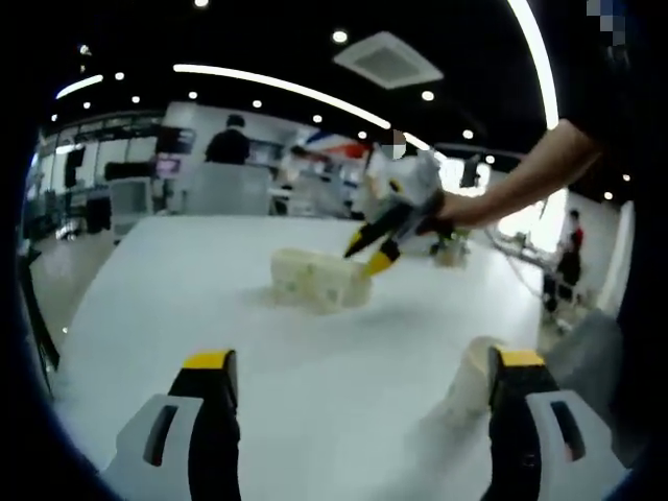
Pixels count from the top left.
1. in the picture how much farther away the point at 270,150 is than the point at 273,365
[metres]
Roughly 4.07 metres.
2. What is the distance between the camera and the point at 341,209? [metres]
Roughly 2.84 metres.
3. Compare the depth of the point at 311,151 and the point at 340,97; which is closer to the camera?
The point at 340,97.
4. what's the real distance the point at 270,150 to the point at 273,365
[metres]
Roughly 5.12 metres.
